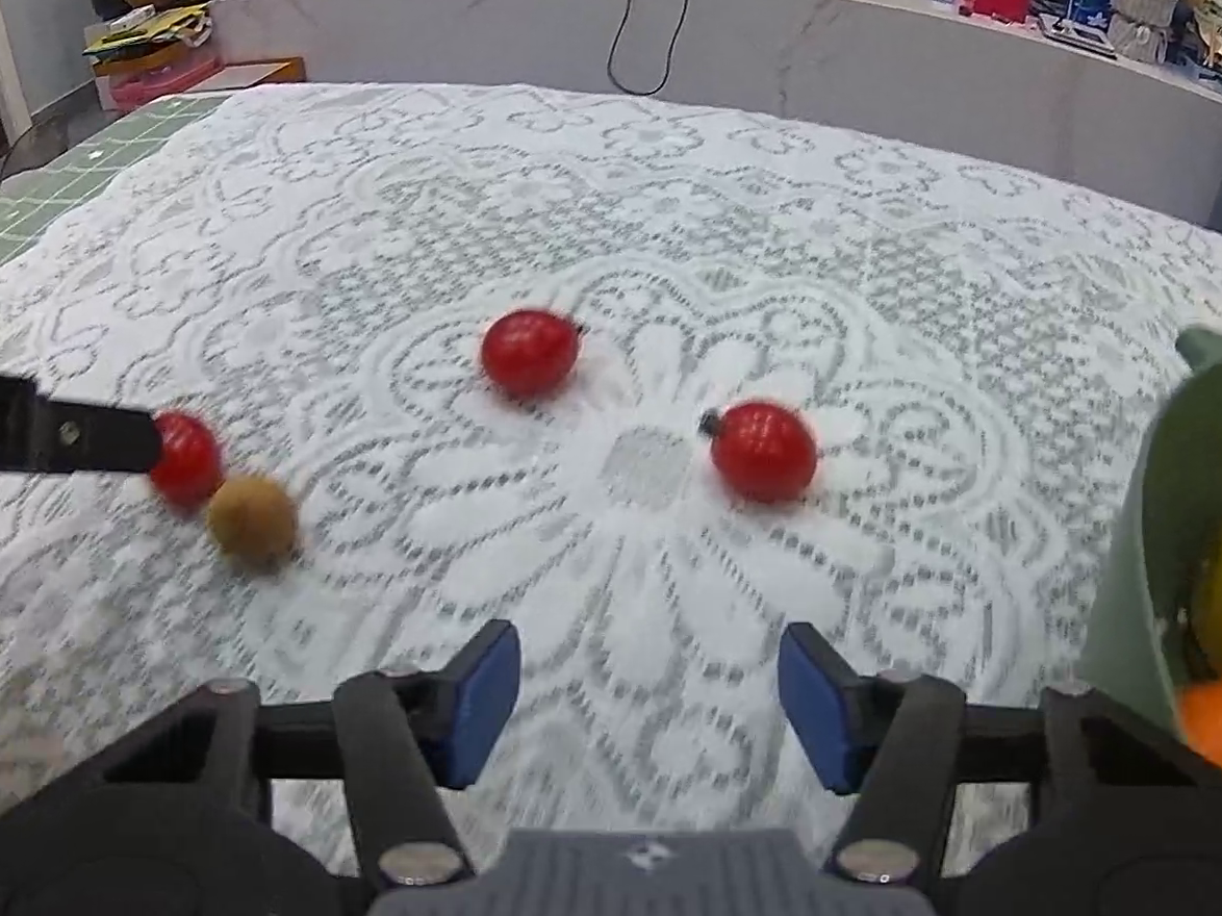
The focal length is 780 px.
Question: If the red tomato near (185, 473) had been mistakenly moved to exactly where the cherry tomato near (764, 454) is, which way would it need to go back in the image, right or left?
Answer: Left.

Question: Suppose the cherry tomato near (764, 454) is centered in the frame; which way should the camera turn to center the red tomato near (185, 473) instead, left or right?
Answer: Left.

